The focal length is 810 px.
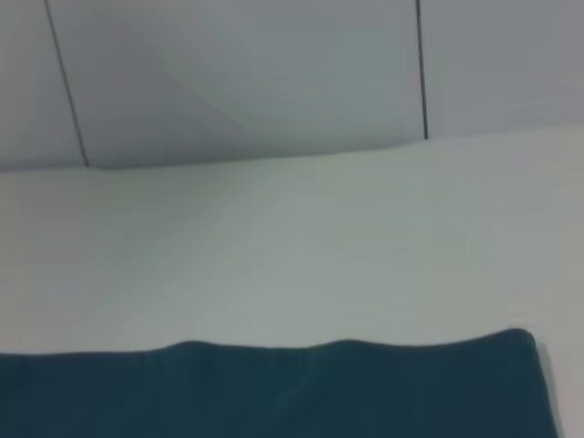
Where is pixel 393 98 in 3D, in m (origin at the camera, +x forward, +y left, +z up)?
(0.835, -0.104, 0.124)

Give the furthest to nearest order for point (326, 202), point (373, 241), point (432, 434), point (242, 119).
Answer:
point (242, 119) > point (326, 202) > point (373, 241) > point (432, 434)

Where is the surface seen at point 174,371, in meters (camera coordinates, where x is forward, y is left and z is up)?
(0.506, 0.074, -0.096)

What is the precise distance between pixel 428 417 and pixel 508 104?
18.23 inches

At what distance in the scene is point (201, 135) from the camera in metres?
0.901

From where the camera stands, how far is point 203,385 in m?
0.488

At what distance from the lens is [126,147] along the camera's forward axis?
930 mm

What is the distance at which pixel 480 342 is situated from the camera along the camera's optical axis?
49.5 centimetres

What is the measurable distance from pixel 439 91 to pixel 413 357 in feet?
1.327

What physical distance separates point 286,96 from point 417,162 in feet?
0.512

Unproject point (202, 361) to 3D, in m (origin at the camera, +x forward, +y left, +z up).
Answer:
(0.513, 0.057, -0.091)

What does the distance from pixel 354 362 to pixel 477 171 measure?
0.334 m

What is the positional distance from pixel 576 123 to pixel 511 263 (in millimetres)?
289

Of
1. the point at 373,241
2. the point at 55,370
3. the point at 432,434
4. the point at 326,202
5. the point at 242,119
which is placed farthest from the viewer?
the point at 242,119

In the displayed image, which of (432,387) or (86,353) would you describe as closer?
(432,387)

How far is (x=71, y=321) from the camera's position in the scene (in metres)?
0.591

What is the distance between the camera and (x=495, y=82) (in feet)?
2.657

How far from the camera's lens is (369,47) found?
0.820 meters

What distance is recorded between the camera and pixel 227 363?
50.7 centimetres

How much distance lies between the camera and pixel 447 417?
432 mm

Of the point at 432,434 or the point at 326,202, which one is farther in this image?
the point at 326,202

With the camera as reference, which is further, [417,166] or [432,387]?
[417,166]

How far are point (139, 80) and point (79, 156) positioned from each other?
128mm
